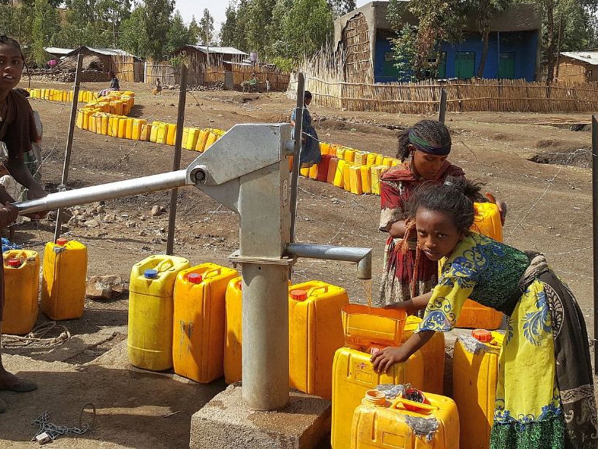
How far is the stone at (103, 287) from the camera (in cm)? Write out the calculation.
Opposite edges: (86, 287), (125, 288)
True size ≈ 31.8 cm
Size in pixels = sqrt((125 - 86)^2 + (288 - 287)^2) = 39 px
Focal length ≈ 670 px
Distance from the camera = focal length * true size / size in pixels = 670 * 31.8 / 39 = 546.3 cm
